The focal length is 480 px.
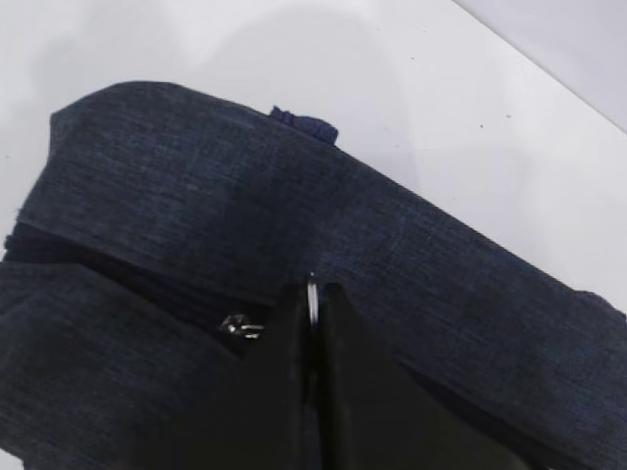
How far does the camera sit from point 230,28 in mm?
338

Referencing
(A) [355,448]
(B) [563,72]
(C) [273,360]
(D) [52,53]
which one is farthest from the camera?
(B) [563,72]

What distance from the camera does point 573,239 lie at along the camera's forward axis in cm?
37.0

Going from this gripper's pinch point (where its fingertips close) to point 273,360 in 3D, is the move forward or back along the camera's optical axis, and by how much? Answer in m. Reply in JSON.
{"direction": "back", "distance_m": 0.038}

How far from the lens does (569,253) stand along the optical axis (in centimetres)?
36.7

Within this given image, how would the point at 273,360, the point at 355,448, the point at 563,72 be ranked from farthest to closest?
the point at 563,72 → the point at 273,360 → the point at 355,448

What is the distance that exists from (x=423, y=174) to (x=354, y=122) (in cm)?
6.3

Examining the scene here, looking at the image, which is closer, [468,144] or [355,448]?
[355,448]

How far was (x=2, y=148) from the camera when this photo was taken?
0.942 feet

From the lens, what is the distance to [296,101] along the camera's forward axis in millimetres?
339

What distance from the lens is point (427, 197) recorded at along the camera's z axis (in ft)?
1.145

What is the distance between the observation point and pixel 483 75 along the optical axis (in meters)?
0.378

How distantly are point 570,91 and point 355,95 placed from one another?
18.6 cm

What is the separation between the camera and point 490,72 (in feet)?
1.245

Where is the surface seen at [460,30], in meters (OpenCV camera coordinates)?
(0.114, -0.147, 0.381)

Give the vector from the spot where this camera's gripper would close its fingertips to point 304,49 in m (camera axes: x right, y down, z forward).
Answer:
(-0.007, -0.147, 0.227)

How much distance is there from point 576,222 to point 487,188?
0.078m

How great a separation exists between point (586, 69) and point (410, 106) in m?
0.163

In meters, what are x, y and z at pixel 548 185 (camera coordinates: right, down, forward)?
(0.179, -0.024, 0.374)

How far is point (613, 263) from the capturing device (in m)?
0.374

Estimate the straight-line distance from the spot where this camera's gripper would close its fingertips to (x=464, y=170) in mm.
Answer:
271

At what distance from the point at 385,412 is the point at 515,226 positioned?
0.325 m

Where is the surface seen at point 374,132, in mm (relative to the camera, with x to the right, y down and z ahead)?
(43, -61, 349)

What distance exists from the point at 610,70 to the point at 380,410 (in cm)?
42.4

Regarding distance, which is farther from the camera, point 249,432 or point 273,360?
point 273,360

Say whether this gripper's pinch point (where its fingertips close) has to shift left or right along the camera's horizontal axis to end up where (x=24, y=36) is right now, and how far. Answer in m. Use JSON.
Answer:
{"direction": "left", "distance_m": 0.181}

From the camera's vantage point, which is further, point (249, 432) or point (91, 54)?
point (91, 54)
